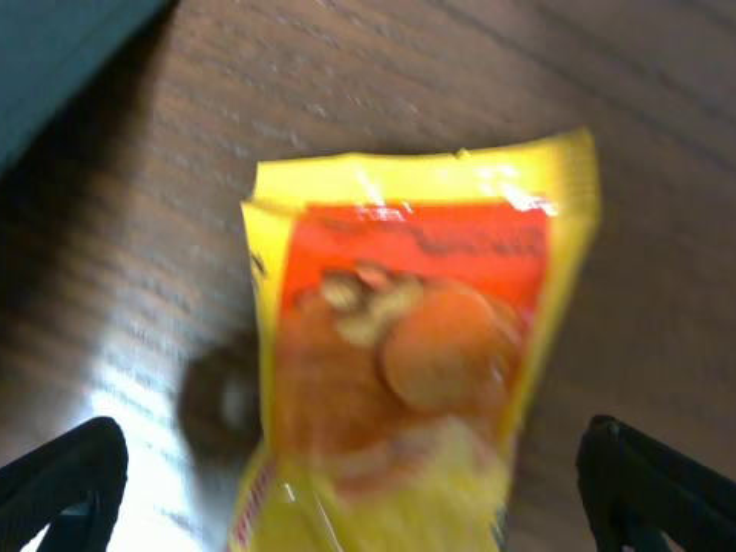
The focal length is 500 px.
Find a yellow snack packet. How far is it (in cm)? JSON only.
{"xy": [419, 250], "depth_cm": 8.7}
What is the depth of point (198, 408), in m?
0.113
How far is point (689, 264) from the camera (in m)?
0.114
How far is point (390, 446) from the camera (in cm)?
8.3
